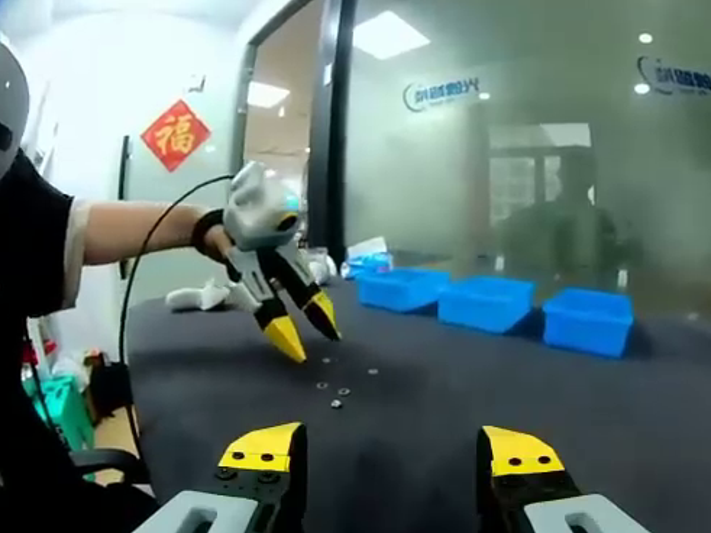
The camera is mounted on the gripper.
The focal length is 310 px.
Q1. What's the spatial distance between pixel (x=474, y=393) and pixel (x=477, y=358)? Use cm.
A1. 7.9 cm.

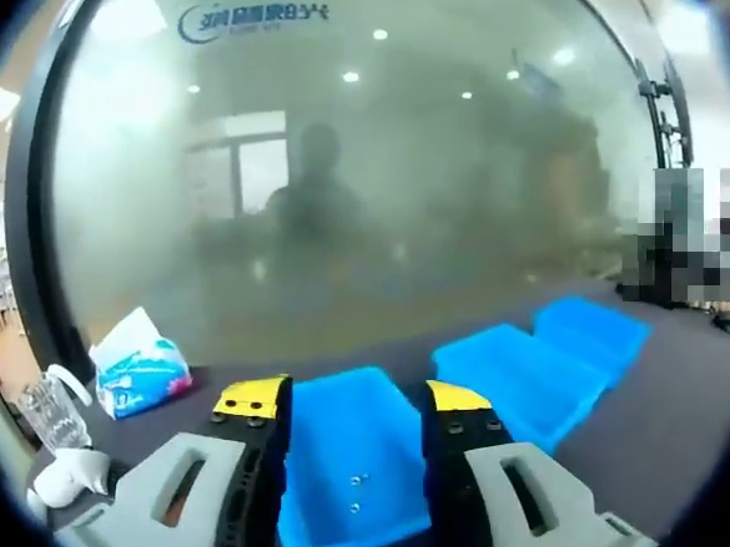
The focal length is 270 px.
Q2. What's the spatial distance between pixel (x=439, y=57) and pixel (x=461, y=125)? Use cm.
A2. 14.6 cm.

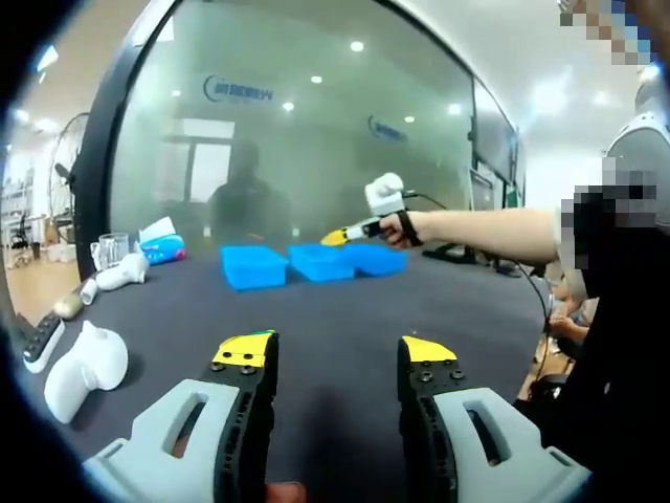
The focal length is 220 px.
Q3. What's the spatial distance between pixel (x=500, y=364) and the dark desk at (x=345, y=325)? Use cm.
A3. 24.3 cm.

